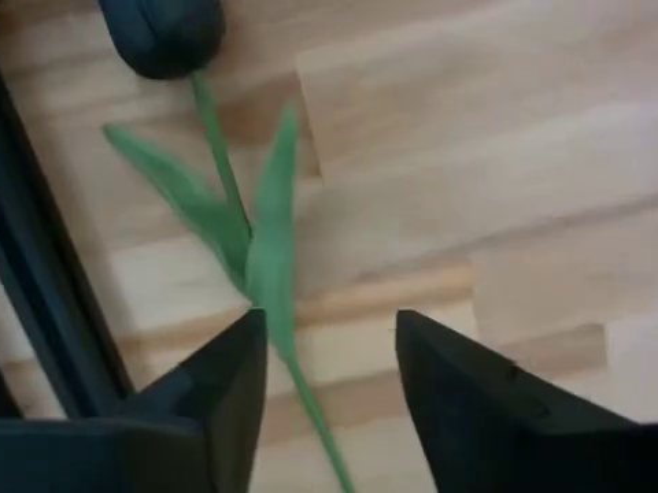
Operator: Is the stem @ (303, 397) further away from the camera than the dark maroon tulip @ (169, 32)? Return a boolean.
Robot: true
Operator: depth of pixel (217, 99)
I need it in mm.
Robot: about 160 millimetres
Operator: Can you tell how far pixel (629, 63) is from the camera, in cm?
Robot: about 16.7 centimetres
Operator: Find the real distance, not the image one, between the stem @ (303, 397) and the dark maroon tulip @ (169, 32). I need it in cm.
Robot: about 15.3 centimetres
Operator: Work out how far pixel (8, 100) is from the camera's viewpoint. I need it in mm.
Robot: about 151 millimetres
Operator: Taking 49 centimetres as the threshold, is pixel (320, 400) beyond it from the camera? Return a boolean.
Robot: false
